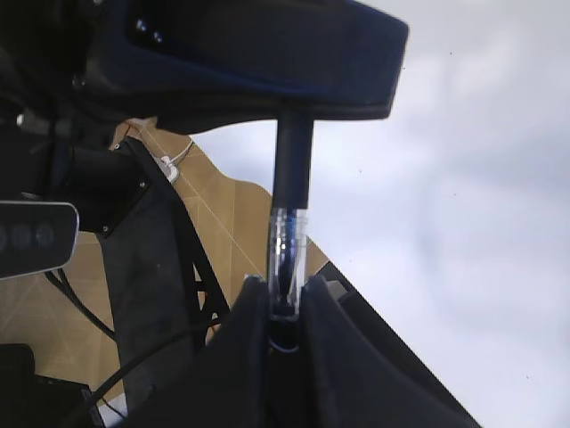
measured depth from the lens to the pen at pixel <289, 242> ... 101 mm
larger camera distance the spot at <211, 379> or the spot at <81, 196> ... The spot at <81, 196>
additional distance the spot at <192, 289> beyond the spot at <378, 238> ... 130 mm
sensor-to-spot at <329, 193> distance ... 423 mm
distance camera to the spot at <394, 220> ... 388 mm
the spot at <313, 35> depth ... 93 mm
